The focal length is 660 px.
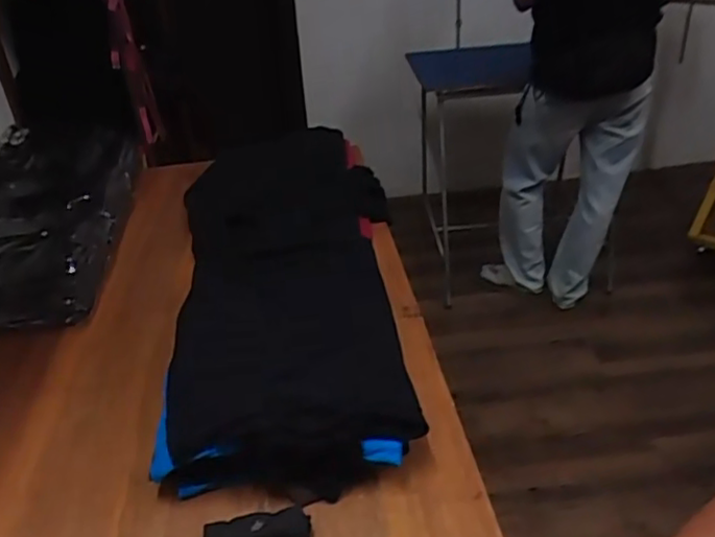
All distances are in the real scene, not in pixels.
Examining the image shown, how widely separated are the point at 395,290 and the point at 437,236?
63.07 inches

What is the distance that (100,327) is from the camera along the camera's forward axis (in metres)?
1.242

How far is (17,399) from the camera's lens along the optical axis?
1.020m

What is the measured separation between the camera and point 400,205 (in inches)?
115.63

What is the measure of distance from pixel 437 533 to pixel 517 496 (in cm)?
107.2

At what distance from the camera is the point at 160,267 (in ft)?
4.620

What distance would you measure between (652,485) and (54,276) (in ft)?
5.301

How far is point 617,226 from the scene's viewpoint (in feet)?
8.608

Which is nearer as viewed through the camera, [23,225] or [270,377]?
[270,377]

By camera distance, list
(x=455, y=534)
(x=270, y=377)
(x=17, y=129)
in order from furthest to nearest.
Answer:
(x=17, y=129) → (x=270, y=377) → (x=455, y=534)

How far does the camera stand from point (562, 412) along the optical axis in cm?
207.9

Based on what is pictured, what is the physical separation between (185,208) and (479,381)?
1.139 meters

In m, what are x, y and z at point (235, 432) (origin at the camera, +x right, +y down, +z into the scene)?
(-0.154, 0.204, 0.832)

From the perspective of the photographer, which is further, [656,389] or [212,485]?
[656,389]

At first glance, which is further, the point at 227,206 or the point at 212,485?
the point at 227,206

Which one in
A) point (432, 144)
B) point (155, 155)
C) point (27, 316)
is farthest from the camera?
point (432, 144)

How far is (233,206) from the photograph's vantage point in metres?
1.585

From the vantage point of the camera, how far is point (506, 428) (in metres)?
2.030

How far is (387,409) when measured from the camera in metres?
0.891

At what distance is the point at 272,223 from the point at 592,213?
49.71 inches

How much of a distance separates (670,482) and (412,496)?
1291mm

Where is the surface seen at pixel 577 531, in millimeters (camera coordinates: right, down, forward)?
(546, 653, 1719)

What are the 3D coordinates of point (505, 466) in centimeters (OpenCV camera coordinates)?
(41.2, 55.2, 190.9)
